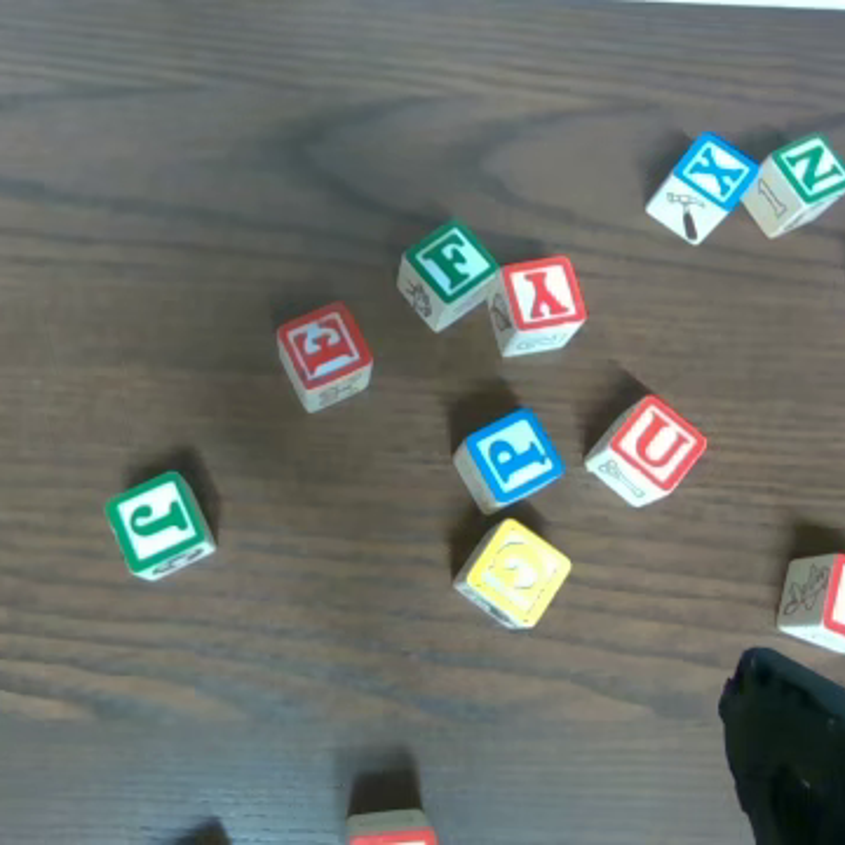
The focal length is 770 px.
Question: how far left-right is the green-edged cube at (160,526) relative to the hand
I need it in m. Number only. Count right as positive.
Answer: -0.069

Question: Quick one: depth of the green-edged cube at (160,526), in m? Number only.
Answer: 0.281

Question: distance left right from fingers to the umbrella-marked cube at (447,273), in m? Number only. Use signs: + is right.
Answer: 0.040

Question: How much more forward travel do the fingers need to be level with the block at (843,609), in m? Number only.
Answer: 0.154

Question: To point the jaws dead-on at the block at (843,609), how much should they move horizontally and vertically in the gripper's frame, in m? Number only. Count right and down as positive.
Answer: 0.186, 0.116

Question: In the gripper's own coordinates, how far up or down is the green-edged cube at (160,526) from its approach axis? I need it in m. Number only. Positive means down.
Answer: 0.085

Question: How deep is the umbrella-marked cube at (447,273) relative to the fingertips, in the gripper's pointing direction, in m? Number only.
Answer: 0.239

